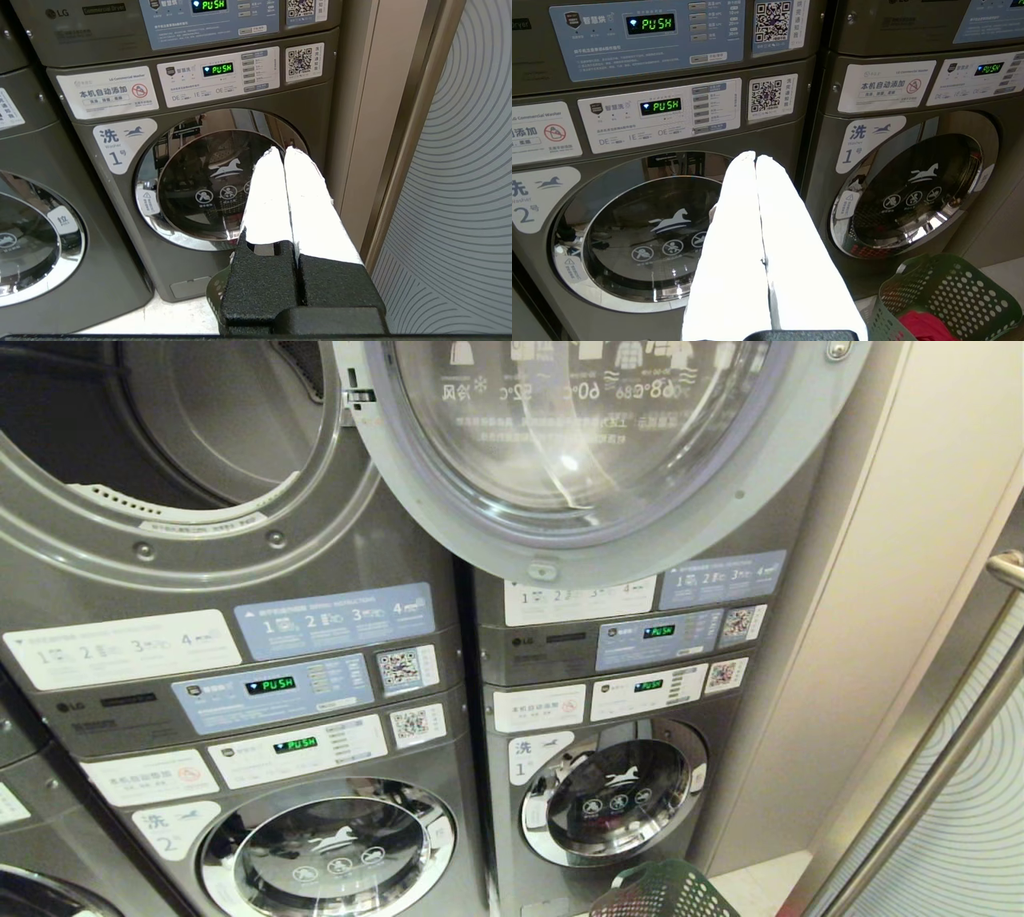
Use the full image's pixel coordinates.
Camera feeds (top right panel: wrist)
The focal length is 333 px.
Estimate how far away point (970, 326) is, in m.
1.137
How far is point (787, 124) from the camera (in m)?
0.713
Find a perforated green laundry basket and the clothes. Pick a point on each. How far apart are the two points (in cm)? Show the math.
Perforated green laundry basket: at (943, 296), depth ~ 121.1 cm
Clothes: at (930, 333), depth ~ 117.0 cm
Offset in the image plane ~ 14.1 cm
Depth offset = 121.1 - 117.0 = 4.1 cm
Straight-line distance = sqrt(offset in the image plane**2 + depth offset**2) = sqrt(14.1**2 + 4.1**2) = 14.7 cm
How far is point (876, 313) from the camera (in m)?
1.032
